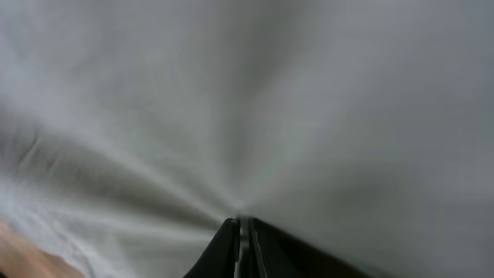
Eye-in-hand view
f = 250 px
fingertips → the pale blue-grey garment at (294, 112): 1.9 in.
